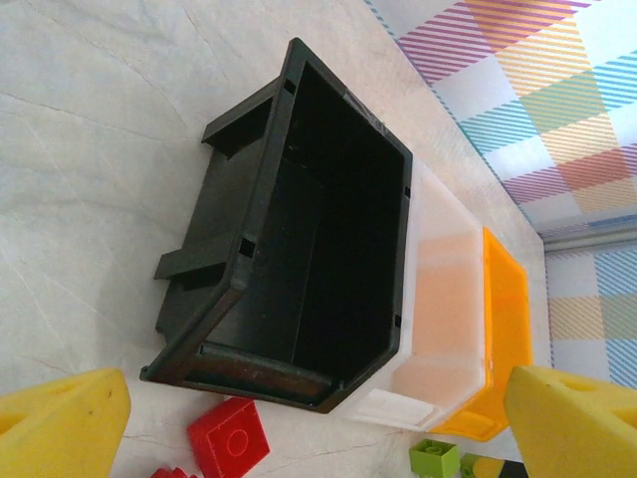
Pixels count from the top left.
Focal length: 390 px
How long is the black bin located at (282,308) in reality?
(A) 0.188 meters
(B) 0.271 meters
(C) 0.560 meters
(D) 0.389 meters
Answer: (A) 0.188 meters
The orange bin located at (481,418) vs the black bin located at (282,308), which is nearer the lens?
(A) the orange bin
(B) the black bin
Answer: (B) the black bin
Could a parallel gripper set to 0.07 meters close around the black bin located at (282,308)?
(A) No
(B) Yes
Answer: (A) No
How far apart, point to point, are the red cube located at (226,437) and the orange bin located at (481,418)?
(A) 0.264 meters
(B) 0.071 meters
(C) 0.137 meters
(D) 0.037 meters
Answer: (A) 0.264 meters
